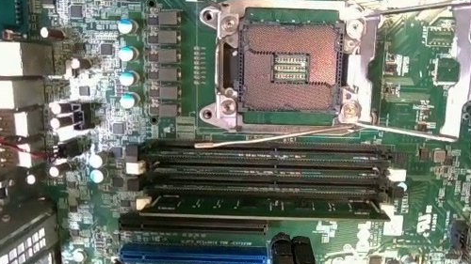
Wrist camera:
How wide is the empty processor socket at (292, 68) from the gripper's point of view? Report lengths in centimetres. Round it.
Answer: 6 cm.
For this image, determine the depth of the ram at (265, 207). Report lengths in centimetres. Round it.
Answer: 21 cm.
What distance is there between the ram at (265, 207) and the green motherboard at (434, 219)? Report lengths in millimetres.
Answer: 107 mm.
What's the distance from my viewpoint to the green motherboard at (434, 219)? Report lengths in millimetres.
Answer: 228 mm.
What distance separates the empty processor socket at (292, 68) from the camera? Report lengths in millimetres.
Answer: 211 mm.
